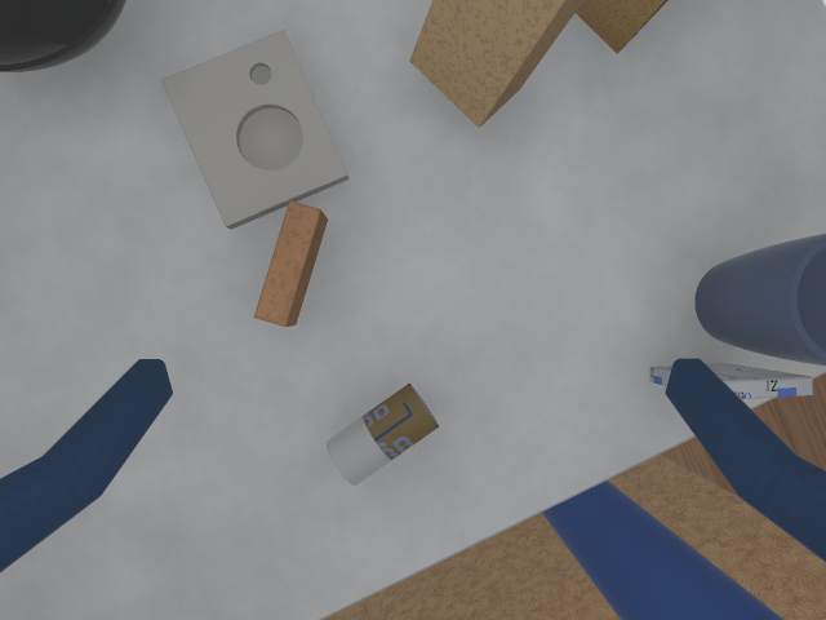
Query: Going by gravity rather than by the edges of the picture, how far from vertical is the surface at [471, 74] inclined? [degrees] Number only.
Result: 20
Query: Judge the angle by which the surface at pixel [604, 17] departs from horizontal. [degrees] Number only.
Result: 90
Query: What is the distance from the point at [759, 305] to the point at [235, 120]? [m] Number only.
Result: 0.26
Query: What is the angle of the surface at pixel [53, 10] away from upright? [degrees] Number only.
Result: 90
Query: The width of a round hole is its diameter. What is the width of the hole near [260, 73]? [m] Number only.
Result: 0.01
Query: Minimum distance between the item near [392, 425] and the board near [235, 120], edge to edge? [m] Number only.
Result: 0.11
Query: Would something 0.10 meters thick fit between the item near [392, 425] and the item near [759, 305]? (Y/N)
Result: Y
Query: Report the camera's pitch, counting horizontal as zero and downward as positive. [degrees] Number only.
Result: 88
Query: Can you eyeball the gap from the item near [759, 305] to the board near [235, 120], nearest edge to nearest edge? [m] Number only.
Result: 0.19
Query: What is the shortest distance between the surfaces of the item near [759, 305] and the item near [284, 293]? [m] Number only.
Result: 0.19
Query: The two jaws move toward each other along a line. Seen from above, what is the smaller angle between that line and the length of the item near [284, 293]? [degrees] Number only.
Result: 73
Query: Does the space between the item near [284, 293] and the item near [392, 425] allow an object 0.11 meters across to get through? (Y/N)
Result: N
